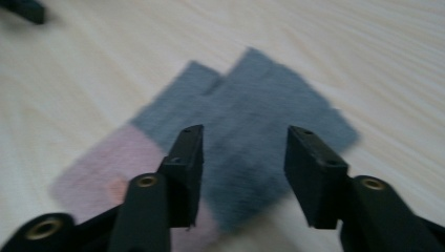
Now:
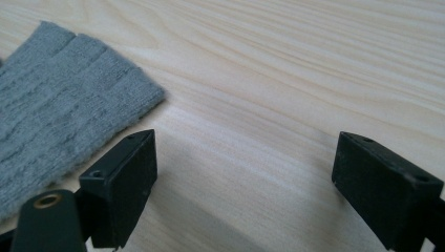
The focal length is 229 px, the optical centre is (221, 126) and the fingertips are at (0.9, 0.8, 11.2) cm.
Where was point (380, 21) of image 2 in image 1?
out of view
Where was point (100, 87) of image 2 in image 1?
[306, 120]
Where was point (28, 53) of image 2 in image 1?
[241, 74]
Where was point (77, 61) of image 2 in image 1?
[283, 90]
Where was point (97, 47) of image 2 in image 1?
[297, 80]
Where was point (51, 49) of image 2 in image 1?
[260, 75]
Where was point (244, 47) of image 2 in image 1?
[424, 104]
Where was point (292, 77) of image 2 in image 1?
out of view
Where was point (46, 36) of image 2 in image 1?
[253, 61]
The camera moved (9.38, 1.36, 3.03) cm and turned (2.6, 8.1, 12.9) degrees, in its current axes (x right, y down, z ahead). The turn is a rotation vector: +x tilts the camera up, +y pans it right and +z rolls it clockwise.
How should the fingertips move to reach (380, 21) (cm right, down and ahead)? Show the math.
Match in image 1: out of view, so can't triangulate
Estimated depth ≈ 15.4 cm
Right of the camera ≈ 10.8 cm
Down from the camera ≈ -7.2 cm
From the fingertips = (right, down, depth) - fingertips = (10.8, -7.2, 15.4) - (0.9, 0.8, 11.2) = (9.9, -8.0, 4.2) cm
Would closing now pinch that exact spot? no
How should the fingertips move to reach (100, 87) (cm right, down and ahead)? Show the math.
Match in image 1: (306, 120)
Lens distortion: small
With the camera's turn undone = (306, 120) rotated by (-2.6, -8.1, -12.9) degrees = (269, 116)
Shift in x = 269 - 100 = 169 px
Pixels from centre = 269 - 221 = 48 px
Depth = (focal length · move right - pixels from centre · move ahead) / shift = (229 · 9.38 - 48 · 3.03) / 169 = (2148.02 - 145.44) / 169 = 2002.58 / 169 = 11.8 cm
Right of the camera = (x - centre x) · depth / focal length = (100 - 221) · 11.8 / 229 = -6.2 cm
Down from the camera = (y - centre y) · depth / focal length = (87 - 126) · 11.8 / 229 = -2.0 cm
From the fingertips = (right, down, depth) - fingertips = (-6.2, -2.0, 11.8) - (0.9, 0.8, 11.2) = (-7.1, -2.8, 0.6) cm
Would closing now pinch that exact spot? no
